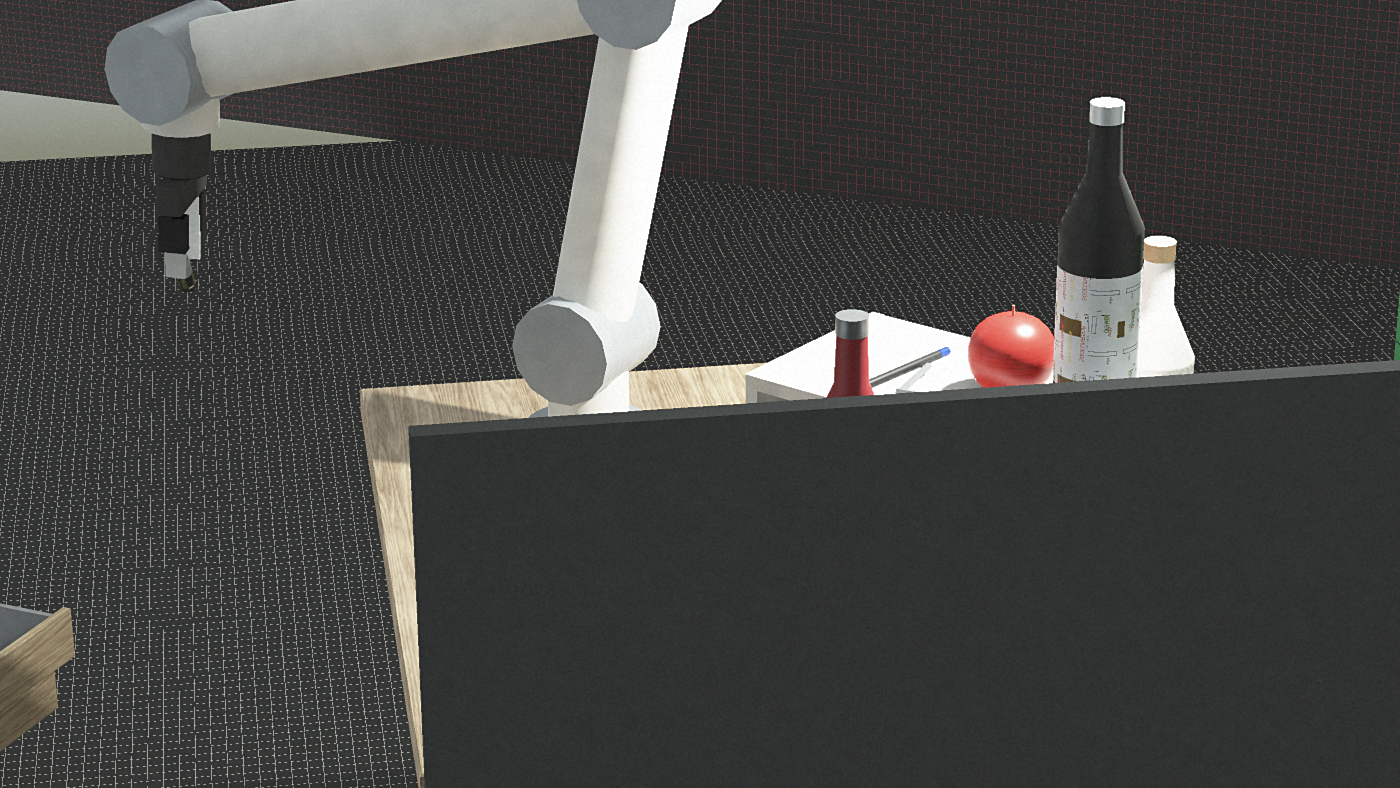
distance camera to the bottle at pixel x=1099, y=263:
2.7m
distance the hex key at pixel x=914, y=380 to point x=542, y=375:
0.4m
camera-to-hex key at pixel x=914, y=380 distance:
2.9m
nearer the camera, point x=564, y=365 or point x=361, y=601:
point x=564, y=365
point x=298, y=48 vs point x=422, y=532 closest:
point x=422, y=532
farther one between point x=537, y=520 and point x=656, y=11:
point x=656, y=11
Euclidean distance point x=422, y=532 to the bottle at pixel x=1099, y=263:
0.8m
